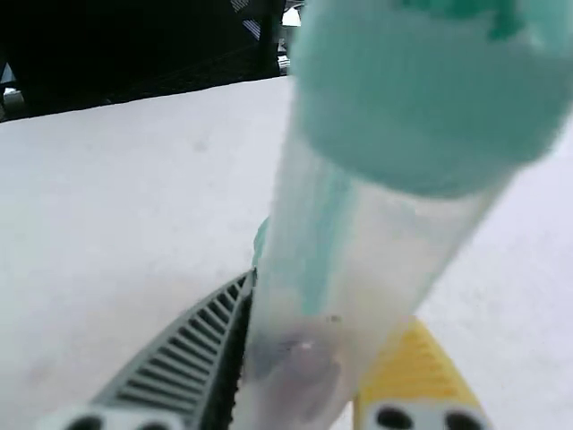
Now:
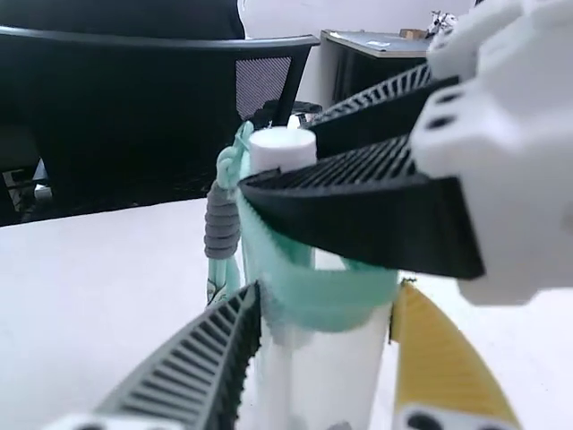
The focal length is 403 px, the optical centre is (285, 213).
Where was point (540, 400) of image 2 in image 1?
out of view
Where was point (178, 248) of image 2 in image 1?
[174, 161]
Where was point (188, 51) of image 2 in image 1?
out of view
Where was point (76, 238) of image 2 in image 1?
[60, 153]
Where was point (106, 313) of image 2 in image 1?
[95, 233]
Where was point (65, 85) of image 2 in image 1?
out of view
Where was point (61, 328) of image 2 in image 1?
[44, 250]
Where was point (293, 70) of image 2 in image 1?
out of view
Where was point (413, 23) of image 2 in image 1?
out of view
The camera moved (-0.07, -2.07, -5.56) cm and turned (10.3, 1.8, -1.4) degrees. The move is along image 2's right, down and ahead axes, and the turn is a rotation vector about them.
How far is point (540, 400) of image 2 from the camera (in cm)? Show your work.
Match in image 1: out of view, so can't triangulate
Depth ≈ 29.4 cm
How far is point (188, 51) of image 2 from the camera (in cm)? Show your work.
Match in image 1: out of view, so can't triangulate
Depth ≈ 61.9 cm
